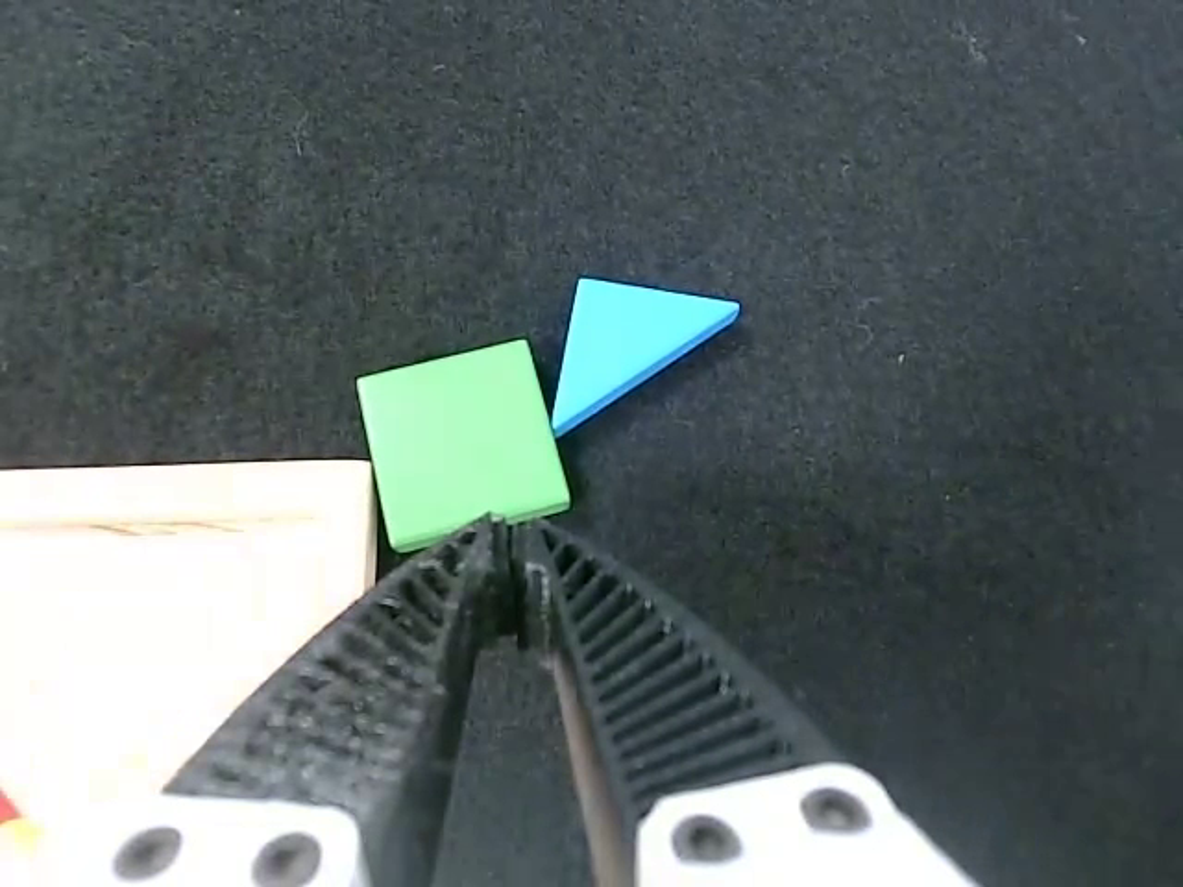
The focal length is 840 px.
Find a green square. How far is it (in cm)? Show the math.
Position in the image: (464, 442)
Edges: (374, 467), (549, 423)
Apparent span = √((549 − 374)² + (467 − 423)²) = 180 px
True span ≈ 3.5 cm
Distance = focal length × true span ÷ apparent span = 840 × 3.5 ÷ 180 = 16.3 cm
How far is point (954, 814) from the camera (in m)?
0.155
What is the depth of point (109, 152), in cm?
19.4
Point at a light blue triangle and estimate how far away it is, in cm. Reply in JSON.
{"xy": [629, 340], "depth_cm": 17.3}
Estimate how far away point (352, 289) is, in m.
0.185
